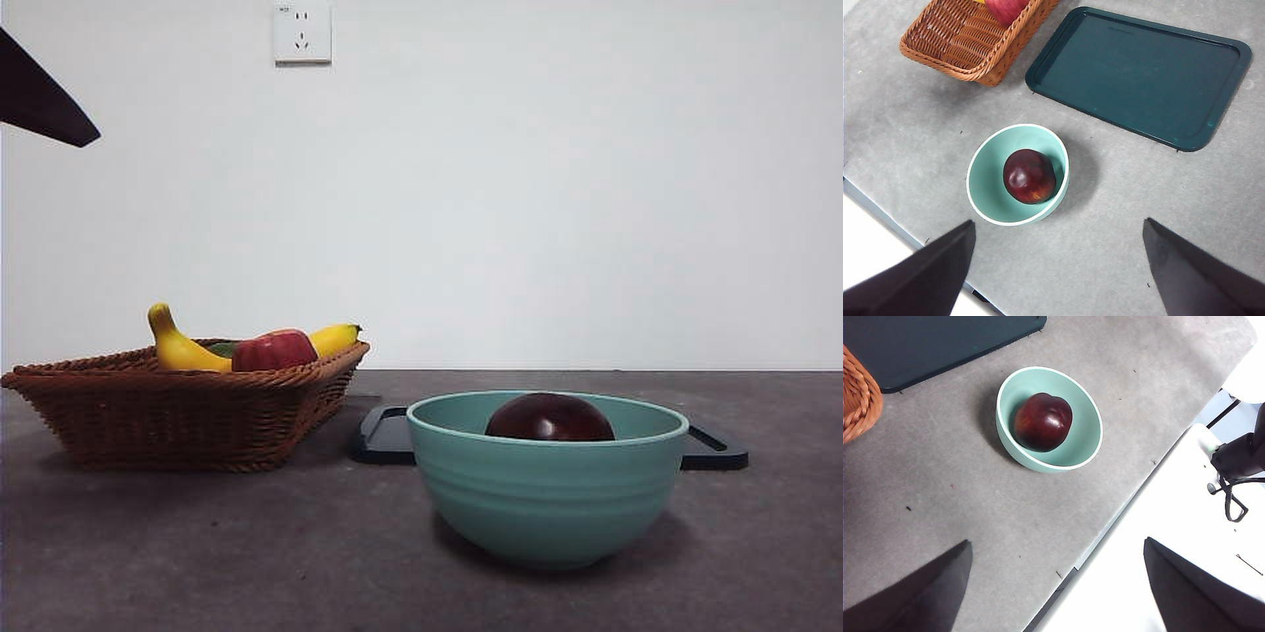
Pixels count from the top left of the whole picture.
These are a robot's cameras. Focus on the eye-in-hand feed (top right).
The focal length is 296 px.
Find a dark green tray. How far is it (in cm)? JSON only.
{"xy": [1139, 72], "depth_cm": 39.6}
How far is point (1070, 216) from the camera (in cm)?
34.7
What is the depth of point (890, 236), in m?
0.403
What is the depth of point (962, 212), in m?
0.388
